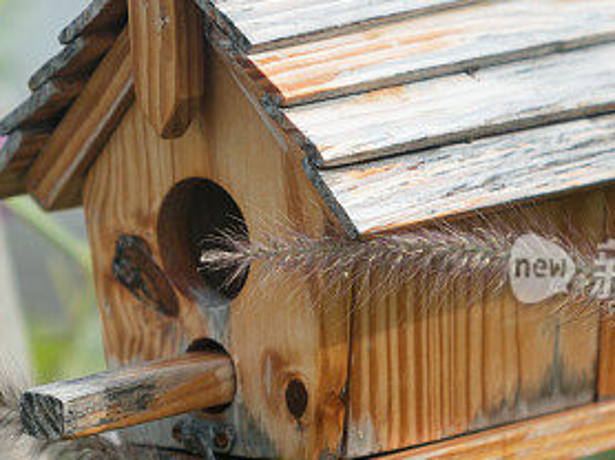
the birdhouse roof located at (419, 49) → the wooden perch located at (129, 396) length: 11.0 centimeters
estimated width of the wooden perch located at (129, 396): 1.4 centimeters
